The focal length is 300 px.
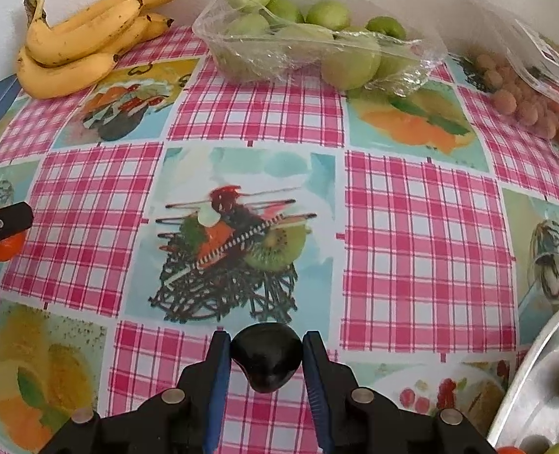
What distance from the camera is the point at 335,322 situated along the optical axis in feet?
0.47

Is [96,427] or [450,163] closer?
[96,427]

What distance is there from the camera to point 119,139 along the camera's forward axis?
0.20m

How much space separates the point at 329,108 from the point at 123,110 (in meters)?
0.17

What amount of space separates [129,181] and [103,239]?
43mm

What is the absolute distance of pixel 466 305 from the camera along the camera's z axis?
0.477 feet

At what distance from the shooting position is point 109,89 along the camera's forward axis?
235 millimetres

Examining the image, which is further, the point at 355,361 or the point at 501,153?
the point at 501,153

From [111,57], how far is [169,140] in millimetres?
141

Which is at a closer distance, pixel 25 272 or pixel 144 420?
pixel 144 420

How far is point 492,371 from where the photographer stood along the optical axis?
127 millimetres

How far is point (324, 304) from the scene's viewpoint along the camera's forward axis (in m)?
0.15

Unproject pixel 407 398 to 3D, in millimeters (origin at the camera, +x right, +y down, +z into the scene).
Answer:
(67, 85, 124)

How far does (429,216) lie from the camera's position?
16.8 centimetres

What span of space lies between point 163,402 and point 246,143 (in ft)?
0.52

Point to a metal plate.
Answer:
(558,353)

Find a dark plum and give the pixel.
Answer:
[267,358]

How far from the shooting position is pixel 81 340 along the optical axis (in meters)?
0.14

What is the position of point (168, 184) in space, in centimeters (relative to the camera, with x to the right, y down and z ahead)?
(-7.0, -2.8, 17.9)
